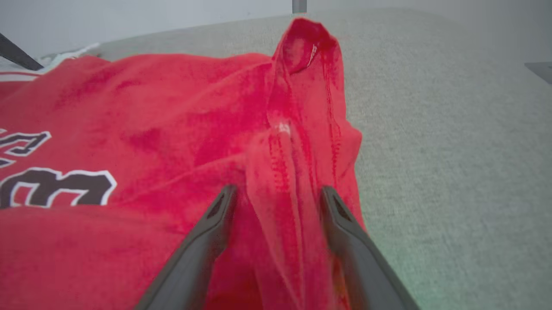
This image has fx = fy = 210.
Prompt: Tell me if the spot at pixel (130,115) is farther away than the spot at pixel (203,28). Yes or no?
Response: No

Prompt: Give me the range from the camera to the spot at pixel (152,123). In inches, please.
Response: 5.4 in

Prompt: How distant is the spot at pixel (203,28) from the spot at pixel (439,139) in inches?
Response: 11.3 in

Prompt: What depth would a depth sensor at the camera report for the spot at pixel (424,66) in inches?
Response: 7.2 in

Prompt: How far is the spot at pixel (192,108) to the spot at pixel (352,122) in inches?
Response: 4.2 in

Prompt: So how far is the spot at pixel (152,123) from the spot at pixel (130,115) in inches?
Response: 0.9 in

